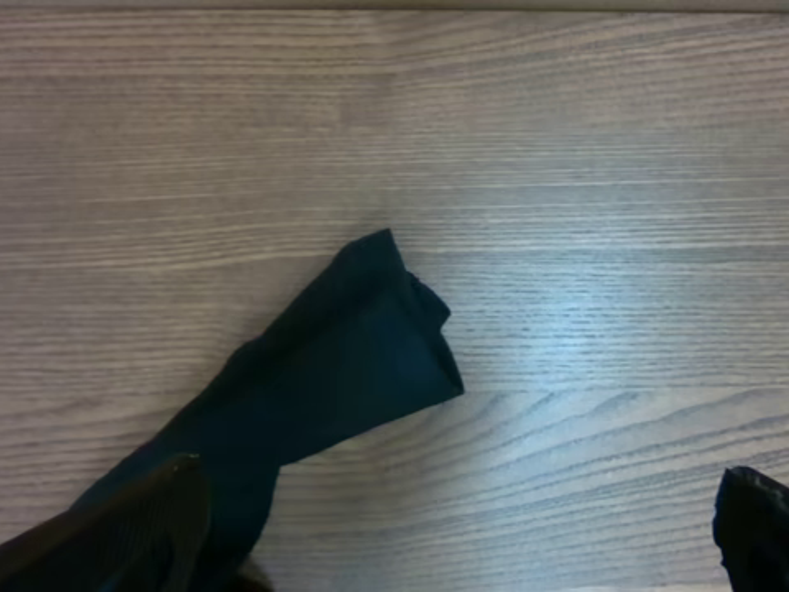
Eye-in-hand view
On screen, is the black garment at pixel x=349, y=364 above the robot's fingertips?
yes
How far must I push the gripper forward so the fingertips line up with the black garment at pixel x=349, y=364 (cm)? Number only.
17
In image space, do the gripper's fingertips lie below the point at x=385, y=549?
no
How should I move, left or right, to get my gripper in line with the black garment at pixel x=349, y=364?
left
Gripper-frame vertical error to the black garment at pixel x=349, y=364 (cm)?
9 down
